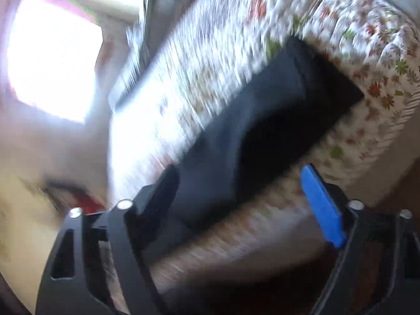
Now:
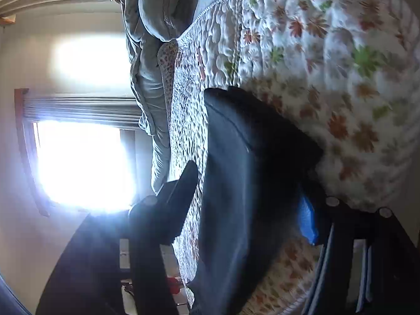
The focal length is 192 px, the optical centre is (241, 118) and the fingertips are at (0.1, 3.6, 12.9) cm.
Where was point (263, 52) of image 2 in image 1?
[337, 27]
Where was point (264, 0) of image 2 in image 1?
[354, 0]
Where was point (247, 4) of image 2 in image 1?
out of view
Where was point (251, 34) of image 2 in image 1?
[330, 11]
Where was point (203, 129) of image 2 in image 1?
[238, 57]
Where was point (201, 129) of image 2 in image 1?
[234, 56]
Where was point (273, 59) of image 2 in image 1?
[344, 35]
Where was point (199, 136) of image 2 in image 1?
[227, 61]
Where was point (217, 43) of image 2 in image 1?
[292, 0]
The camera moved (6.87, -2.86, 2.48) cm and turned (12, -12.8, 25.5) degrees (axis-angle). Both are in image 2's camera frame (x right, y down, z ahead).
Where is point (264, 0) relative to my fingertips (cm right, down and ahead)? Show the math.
Match in image 1: (354, 0)
Lens distortion: too large to triangulate
Estimated depth ~ 14.9 cm
Right of the camera ~ 2.2 cm
Down from the camera ~ -10.6 cm
Offset = (right, down, depth) - fingertips = (2.2, -10.6, 14.9) - (0.1, 3.6, 12.9) = (2.1, -14.2, 2.0) cm
Would the fingertips close on that exact spot? no
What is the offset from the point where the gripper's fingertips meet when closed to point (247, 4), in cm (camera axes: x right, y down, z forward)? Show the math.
Match in image 1: out of view, so can't triangulate
Estimated depth ~ 17.5 cm
Right of the camera ~ 0.7 cm
Down from the camera ~ -11.9 cm
Offset = (right, down, depth) - fingertips = (0.7, -11.9, 17.5) - (0.1, 3.6, 12.9) = (0.6, -15.5, 4.6) cm
Would the fingertips close on that exact spot? no
